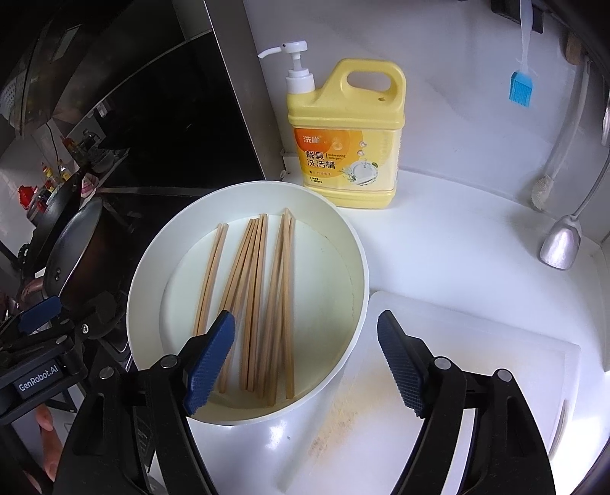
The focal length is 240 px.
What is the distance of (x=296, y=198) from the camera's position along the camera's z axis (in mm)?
294

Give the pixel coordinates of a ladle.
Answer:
(562,244)

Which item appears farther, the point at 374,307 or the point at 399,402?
the point at 374,307

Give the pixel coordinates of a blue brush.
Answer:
(520, 88)

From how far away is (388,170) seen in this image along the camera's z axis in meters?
0.27

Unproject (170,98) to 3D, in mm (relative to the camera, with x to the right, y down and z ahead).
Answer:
(-209, -249, 252)

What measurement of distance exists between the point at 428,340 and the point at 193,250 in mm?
340

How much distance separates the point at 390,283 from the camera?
28.1cm

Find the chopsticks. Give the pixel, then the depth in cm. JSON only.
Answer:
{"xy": [252, 305], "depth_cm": 26.7}

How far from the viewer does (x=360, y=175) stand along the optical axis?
28.6 cm

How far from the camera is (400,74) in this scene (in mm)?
171

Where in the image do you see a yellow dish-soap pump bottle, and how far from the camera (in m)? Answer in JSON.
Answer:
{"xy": [345, 137], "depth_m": 0.242}

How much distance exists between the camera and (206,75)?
0.21m

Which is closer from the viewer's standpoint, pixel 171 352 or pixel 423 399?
pixel 423 399

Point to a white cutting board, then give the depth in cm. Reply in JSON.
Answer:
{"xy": [477, 362], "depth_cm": 19.7}

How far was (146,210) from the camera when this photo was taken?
18.19 inches

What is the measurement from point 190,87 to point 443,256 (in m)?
0.43

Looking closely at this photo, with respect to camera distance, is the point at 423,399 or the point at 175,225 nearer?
the point at 423,399

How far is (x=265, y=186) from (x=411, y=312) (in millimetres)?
240

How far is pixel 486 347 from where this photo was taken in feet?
0.67

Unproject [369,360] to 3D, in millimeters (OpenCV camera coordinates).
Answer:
(66, 107, 228)

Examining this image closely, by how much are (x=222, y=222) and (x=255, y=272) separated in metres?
0.11
